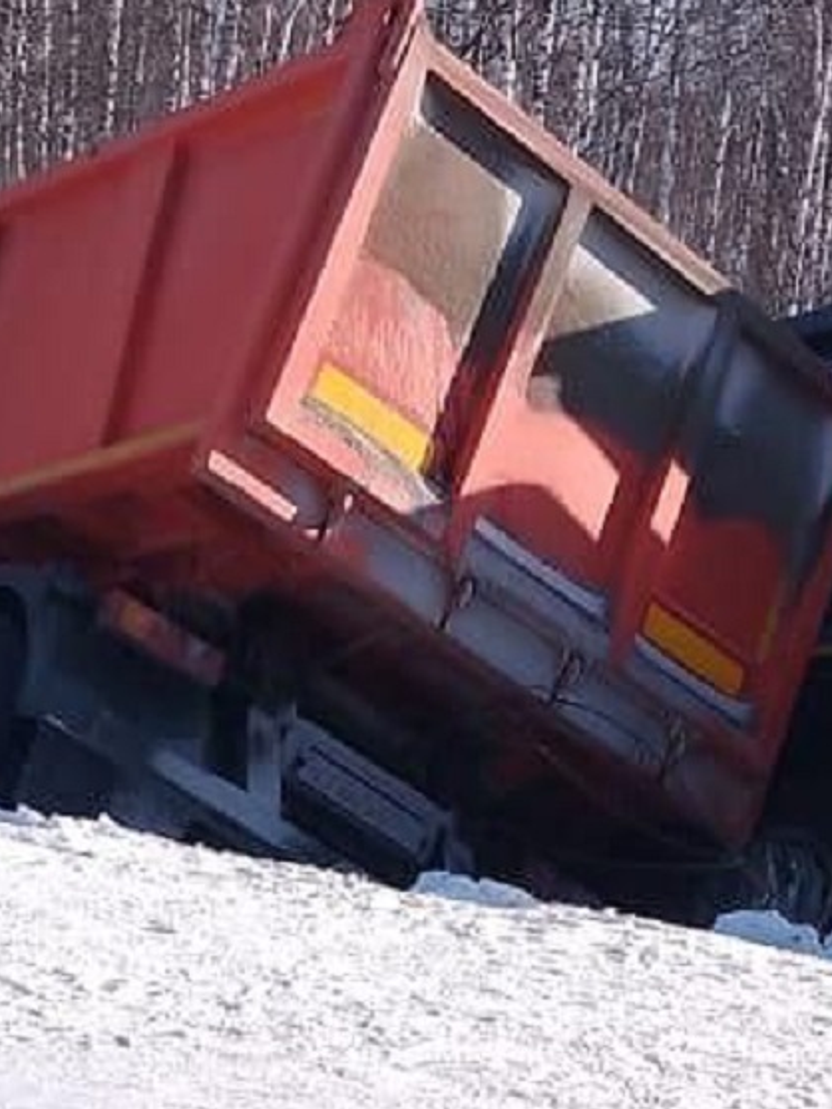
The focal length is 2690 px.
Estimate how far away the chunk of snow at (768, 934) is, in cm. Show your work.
Endpoints: (716, 919), (823, 940)
Real span ≈ 32.3 cm
Apparent span = √((823 - 716)² + (940 - 919)²) = 109 px
Distance = focal length × real span / apparent span = 2690 × 32.3 / 109 = 797.1 cm
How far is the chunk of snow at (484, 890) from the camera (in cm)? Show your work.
Endpoints: (412, 885), (542, 905)
Real span ≈ 37.2 cm
Apparent span = √((542 - 412)² + (905 - 885)²) = 132 px
Distance = focal length × real span / apparent span = 2690 × 37.2 / 132 = 758.1 cm
